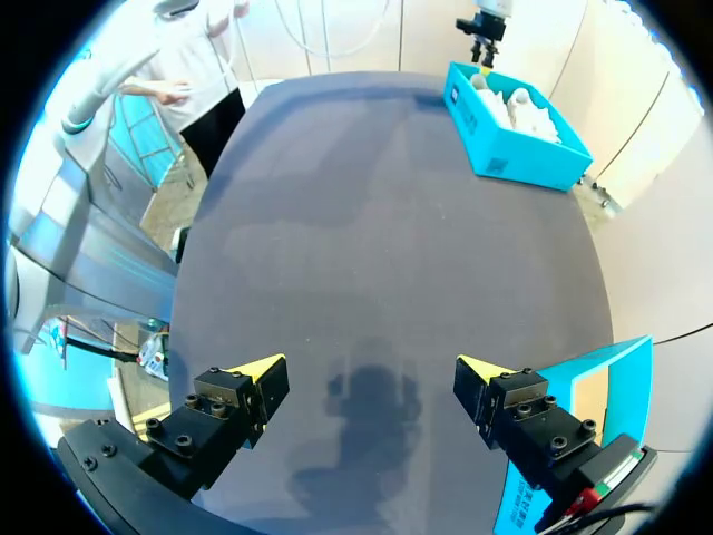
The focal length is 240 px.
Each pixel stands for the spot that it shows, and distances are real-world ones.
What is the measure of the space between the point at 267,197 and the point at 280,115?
13.33 inches

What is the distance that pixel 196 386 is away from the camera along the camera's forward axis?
0.066 m

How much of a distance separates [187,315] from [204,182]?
5.727 ft

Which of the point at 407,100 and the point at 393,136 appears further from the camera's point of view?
the point at 407,100

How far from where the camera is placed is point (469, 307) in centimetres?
35.2

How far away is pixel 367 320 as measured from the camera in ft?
1.144

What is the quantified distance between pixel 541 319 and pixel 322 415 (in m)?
0.406

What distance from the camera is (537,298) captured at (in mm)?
354

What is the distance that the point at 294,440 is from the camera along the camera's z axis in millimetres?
284

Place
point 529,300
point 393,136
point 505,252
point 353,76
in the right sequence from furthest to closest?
point 353,76 > point 393,136 > point 505,252 > point 529,300

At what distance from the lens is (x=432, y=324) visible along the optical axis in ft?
1.131

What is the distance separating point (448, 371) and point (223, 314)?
0.387 m

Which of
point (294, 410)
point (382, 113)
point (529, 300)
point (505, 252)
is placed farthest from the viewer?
point (382, 113)

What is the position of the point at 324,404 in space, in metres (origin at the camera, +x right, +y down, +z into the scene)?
(-0.070, 0.193, 0.307)

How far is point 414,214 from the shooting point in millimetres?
409

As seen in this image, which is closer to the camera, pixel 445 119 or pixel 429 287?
pixel 429 287

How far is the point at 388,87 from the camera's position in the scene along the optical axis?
1.917 ft

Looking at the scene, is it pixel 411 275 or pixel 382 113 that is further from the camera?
pixel 382 113

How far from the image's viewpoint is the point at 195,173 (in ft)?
5.017

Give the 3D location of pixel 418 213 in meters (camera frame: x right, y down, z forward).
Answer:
(0.084, -0.110, 0.410)

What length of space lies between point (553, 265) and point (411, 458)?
0.441 meters

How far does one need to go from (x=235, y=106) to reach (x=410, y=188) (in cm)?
85.8

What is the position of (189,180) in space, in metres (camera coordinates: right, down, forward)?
(-1.551, -0.803, 1.434)
